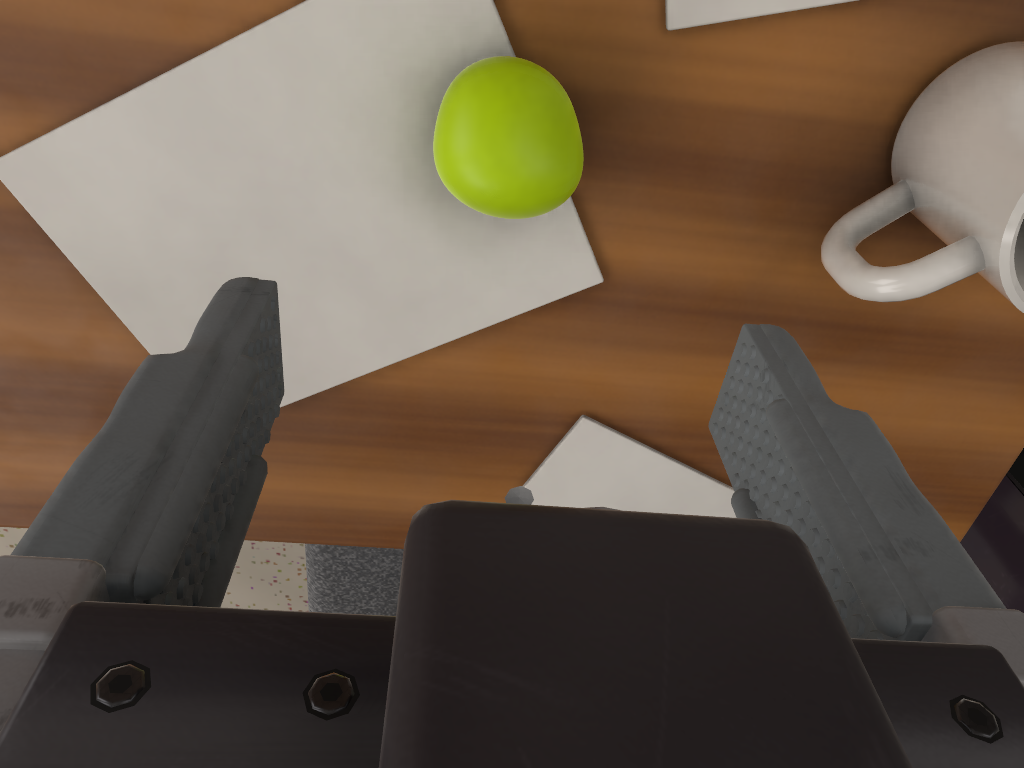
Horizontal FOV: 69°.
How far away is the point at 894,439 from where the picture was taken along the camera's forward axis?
1.129ft

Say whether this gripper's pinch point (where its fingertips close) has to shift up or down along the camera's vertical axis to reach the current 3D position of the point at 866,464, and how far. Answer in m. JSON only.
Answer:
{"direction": "down", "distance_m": 0.018}

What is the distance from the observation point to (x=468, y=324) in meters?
0.296

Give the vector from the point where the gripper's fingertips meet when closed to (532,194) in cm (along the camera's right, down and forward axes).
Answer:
(0.7, -5.1, 6.1)

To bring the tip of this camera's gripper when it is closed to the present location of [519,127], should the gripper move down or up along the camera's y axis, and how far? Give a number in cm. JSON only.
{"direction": "up", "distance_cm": 6.8}

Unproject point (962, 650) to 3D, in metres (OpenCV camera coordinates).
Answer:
(0.047, 0.028, 0.078)

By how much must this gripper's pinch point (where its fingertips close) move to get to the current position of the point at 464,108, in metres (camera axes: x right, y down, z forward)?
(-0.013, -0.074, 0.056)

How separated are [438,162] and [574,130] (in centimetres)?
4.2

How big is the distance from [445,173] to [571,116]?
0.137 ft

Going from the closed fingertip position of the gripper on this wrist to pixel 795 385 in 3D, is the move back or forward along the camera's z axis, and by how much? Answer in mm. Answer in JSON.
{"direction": "back", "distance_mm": 22}

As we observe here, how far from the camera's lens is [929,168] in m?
0.238

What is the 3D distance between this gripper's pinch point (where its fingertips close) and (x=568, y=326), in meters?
0.147

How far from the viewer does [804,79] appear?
0.249 meters

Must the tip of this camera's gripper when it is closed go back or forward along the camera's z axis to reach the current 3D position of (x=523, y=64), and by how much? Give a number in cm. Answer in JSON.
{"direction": "forward", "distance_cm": 6.1}

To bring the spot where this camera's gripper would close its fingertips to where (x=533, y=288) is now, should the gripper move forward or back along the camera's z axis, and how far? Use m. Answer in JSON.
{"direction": "forward", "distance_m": 0.130}

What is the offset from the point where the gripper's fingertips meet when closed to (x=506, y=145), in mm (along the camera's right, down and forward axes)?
(-1, -63, 54)

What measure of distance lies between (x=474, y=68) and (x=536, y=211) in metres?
0.045

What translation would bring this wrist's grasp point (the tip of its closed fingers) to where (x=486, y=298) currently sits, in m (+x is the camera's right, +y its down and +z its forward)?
(-0.009, -0.028, 0.132)

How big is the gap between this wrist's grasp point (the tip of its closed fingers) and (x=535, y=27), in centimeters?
13.5

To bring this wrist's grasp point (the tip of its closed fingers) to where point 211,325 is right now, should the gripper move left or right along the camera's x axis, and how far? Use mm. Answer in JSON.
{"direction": "left", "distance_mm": 52}
